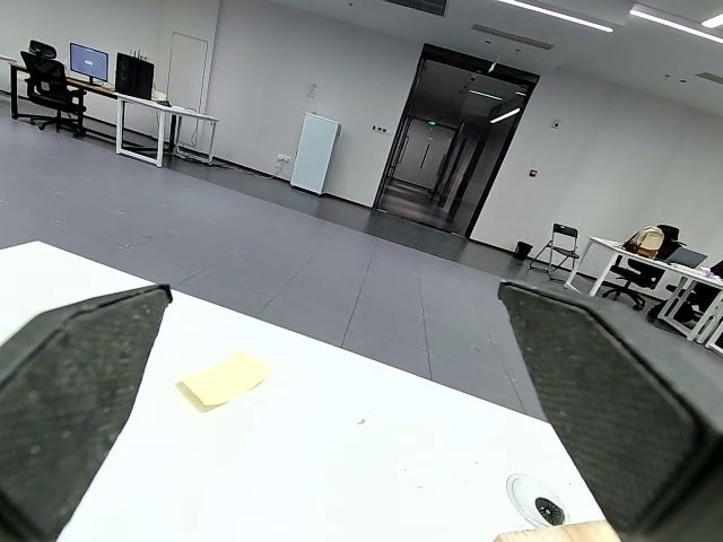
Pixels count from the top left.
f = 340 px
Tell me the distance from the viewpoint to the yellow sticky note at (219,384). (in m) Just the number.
0.371
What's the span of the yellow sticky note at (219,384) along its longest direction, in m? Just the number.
0.085
